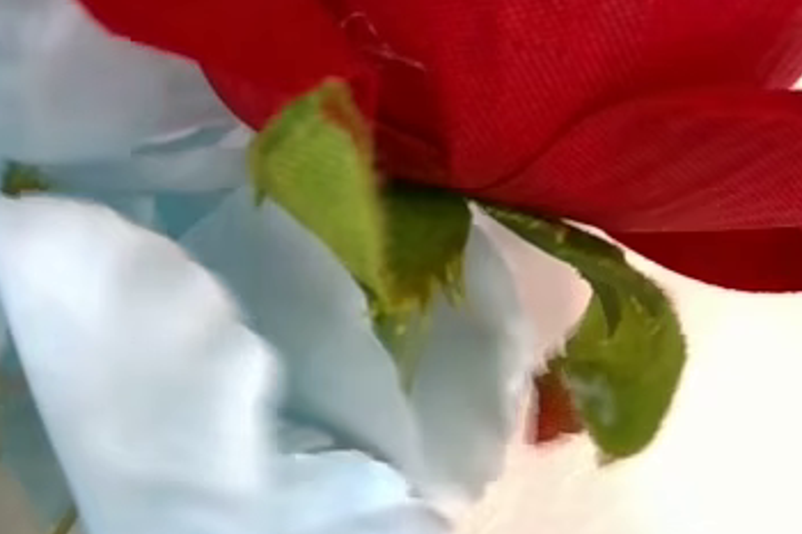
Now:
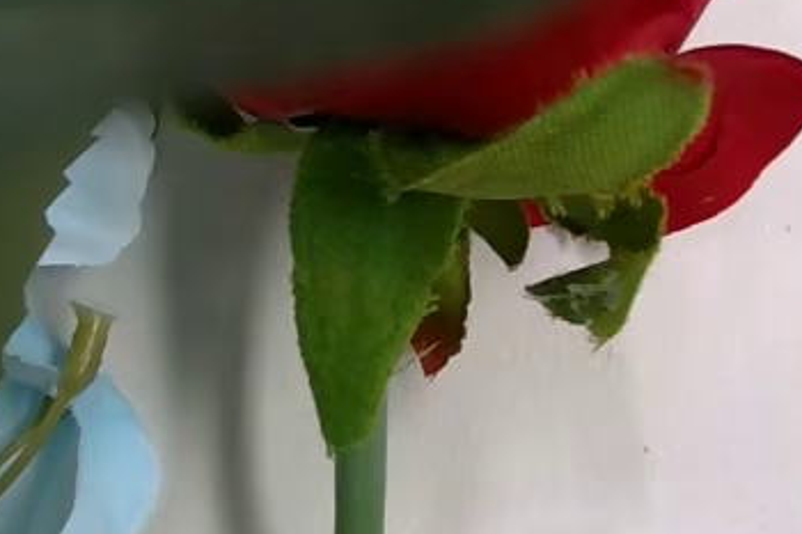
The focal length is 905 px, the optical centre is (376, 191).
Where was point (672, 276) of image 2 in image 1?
out of view
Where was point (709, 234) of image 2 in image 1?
out of view
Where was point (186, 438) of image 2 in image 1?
out of view
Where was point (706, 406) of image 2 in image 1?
out of view
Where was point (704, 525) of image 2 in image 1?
out of view
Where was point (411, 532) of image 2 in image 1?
out of view
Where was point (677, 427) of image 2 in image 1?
out of view
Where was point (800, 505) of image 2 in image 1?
out of view
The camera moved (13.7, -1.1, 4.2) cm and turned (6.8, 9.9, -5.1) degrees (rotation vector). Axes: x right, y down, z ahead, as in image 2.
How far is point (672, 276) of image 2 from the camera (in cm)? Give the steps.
In image 1: out of view, so can't triangulate
Depth by eye: about 12.5 cm
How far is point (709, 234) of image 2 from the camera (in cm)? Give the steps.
In image 1: out of view, so can't triangulate
Depth by eye: about 12.7 cm
